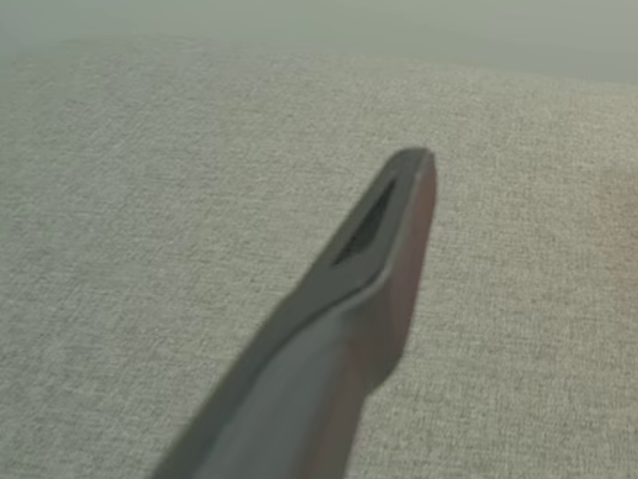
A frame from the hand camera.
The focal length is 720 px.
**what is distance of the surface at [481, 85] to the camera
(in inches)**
16 inches.

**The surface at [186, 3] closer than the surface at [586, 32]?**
Nope.

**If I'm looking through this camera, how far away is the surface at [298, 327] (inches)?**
3 inches.

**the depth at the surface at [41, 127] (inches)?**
15 inches.

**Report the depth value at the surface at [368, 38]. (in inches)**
30 inches.

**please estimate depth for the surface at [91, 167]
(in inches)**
14 inches.

